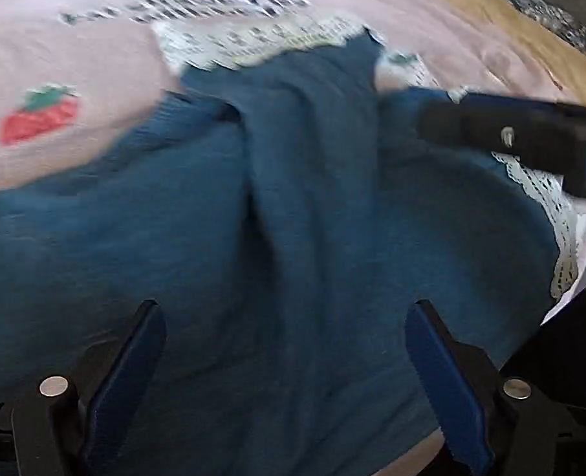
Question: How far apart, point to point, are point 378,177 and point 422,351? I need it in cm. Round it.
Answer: approximately 13 centimeters

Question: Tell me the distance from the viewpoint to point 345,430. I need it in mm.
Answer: approximately 137 millimeters

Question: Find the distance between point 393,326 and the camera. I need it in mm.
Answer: approximately 169 millimeters

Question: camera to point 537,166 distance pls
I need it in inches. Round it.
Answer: approximately 4 inches

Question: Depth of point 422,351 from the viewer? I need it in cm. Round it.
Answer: approximately 10 centimeters

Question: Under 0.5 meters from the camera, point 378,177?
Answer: yes

